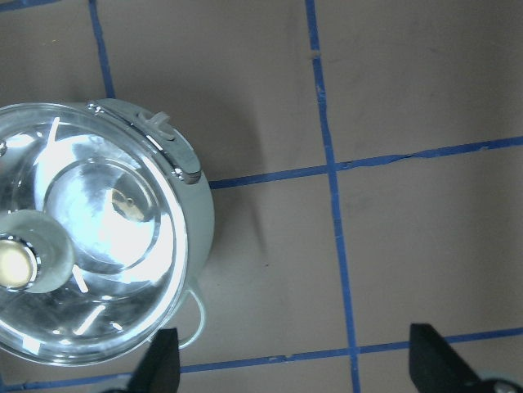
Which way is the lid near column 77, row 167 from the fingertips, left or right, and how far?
216 mm to the left.
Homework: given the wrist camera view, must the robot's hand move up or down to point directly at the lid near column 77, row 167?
Up.
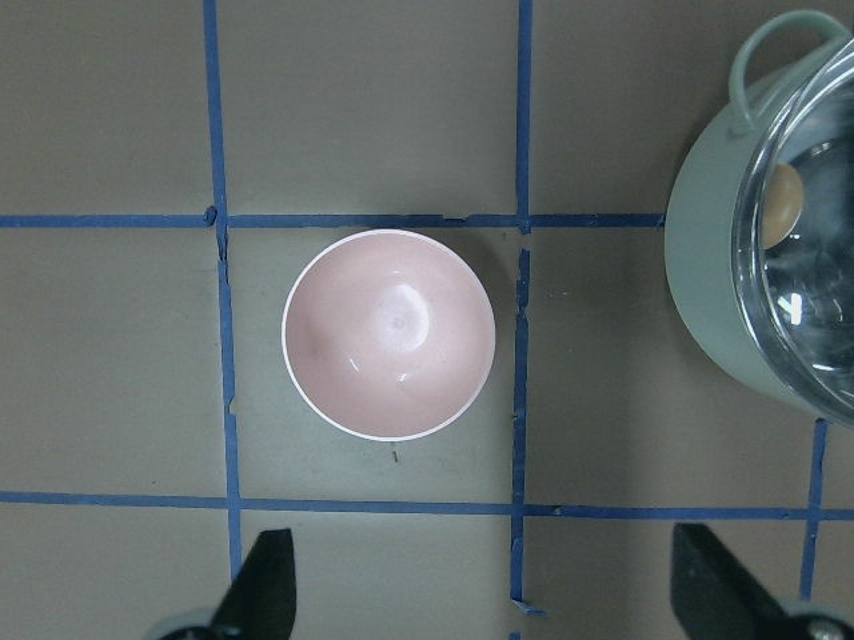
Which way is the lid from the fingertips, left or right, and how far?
224 mm to the right.
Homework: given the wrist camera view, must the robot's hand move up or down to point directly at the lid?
Up.
